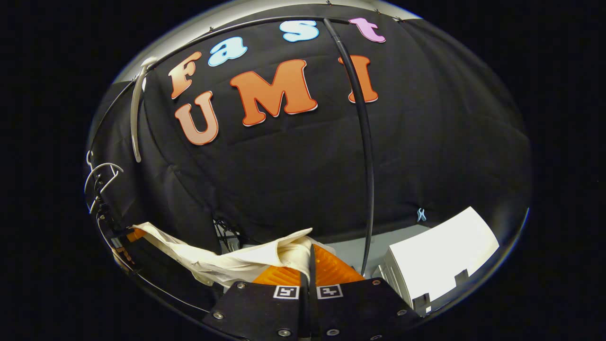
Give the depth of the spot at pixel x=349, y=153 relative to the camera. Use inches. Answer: ~30.1 in
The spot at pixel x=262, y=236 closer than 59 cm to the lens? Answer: nope
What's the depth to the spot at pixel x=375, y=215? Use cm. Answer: ~100.2 cm
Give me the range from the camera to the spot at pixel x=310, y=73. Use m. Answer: ~0.562 m
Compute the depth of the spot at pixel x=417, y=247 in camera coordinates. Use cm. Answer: ~40.5 cm
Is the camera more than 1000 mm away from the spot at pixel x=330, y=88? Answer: nope
